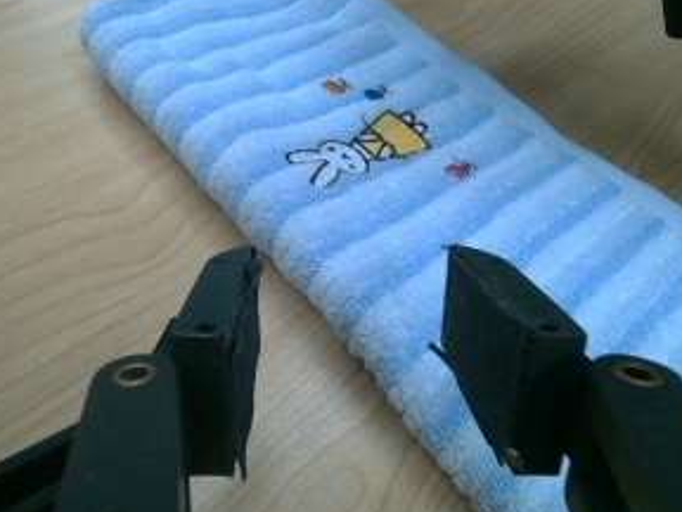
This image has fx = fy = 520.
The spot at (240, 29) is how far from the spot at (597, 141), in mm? Around 161 mm
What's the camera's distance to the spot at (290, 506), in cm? Around 12.8 cm
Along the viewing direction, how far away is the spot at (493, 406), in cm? Around 8.4 cm
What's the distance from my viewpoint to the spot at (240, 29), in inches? Around 8.6 in
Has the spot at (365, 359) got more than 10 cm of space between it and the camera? Yes
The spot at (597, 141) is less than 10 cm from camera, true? No
